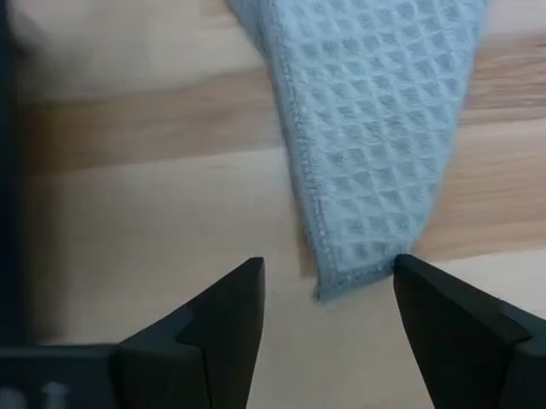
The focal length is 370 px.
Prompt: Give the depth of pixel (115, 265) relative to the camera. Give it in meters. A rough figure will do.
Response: 0.12 m

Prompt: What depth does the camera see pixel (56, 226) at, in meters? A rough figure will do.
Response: 0.12 m

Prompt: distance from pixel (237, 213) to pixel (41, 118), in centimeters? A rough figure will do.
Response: 7 cm

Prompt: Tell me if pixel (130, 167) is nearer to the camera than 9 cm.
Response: no

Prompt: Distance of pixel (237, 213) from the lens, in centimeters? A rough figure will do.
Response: 12 cm

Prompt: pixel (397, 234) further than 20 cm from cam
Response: no

